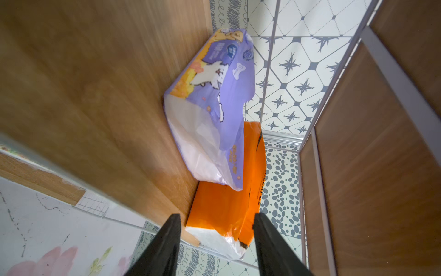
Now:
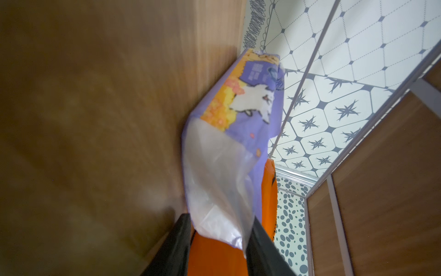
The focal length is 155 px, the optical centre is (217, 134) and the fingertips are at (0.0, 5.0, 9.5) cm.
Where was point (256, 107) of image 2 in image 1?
[209, 79]
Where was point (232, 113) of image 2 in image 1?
[191, 87]
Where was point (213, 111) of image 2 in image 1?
[178, 88]
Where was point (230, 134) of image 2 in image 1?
[188, 100]
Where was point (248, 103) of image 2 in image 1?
[204, 77]
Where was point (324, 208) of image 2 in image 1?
[309, 156]
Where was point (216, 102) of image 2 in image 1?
[181, 81]
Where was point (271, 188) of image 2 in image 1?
[257, 144]
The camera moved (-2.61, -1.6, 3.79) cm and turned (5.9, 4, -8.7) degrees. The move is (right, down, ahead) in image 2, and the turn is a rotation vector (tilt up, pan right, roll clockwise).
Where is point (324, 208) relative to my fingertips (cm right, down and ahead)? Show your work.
Match in image 1: (309, 156)
Lens distortion: small
With the camera's turn undone = (309, 156) rotated by (-5.9, -4, 8.7) degrees = (292, 184)
Parallax in x = 292 - 324 = -32 px
Pixels from centre = 292 - 217 = 75 px
Depth = (focal length · move right - pixels from centre · move ahead) / parallax = (155 · (-2.61) - 75 · 3.79) / (-32) = (-404.55 - 284.25) / (-32) = -688.8 / (-32) = 21.5 cm
Right of the camera ≈ 14.9 cm
Down from the camera ≈ 9.6 cm
Offset = (right, down, depth) - fingertips = (14.9, 9.6, 21.5) - (0.0, 5.0, 9.5) = (14.9, 4.6, 12.0) cm
Between the fingers? no
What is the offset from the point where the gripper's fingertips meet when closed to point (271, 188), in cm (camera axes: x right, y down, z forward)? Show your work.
Match in image 1: (257, 144)
Lens distortion: small
With the camera's turn undone = (257, 144) rotated by (-5.9, -4, 8.7) degrees = (243, 165)
Parallax in x = 243 - 271 = -28 px
Pixels from centre = 243 - 217 = 26 px
Depth = (focal length · move right - pixels from centre · move ahead) / parallax = (155 · (-2.61) - 26 · 3.79) / (-28) = (-404.55 - 98.54) / (-28) = -503.09 / (-28) = 18.0 cm
Right of the camera ≈ 6.3 cm
Down from the camera ≈ 5.9 cm
Offset = (right, down, depth) - fingertips = (6.3, 5.9, 18.0) - (0.0, 5.0, 9.5) = (6.3, 0.9, 8.5) cm
Between the fingers? no
